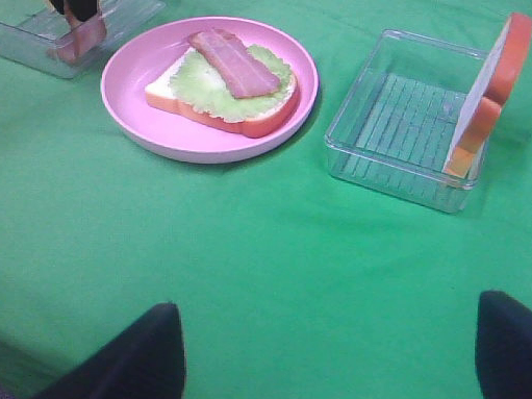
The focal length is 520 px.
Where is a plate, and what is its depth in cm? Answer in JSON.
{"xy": [171, 135], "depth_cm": 48.9}
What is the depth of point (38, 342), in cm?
35.9
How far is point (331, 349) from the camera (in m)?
0.364
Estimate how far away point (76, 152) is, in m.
0.471
